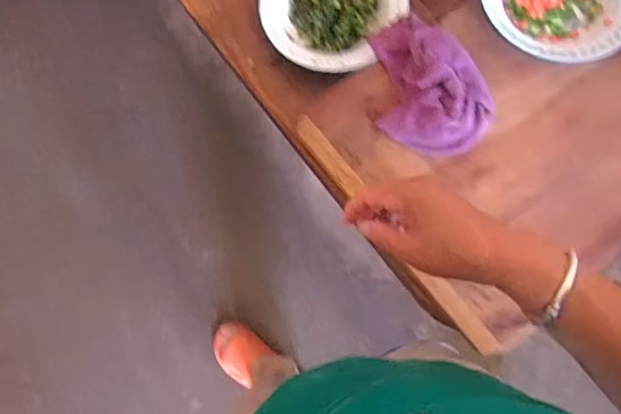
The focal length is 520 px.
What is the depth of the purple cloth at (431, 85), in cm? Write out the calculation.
Opposite edges: (423, 21), (423, 154)
True size: about 16.5 cm
Size in the image = 154 - 21 = 133 px
Distance from the camera = focal length * true size / size in the image = 520 * 16.5 / 133 = 64.5 cm
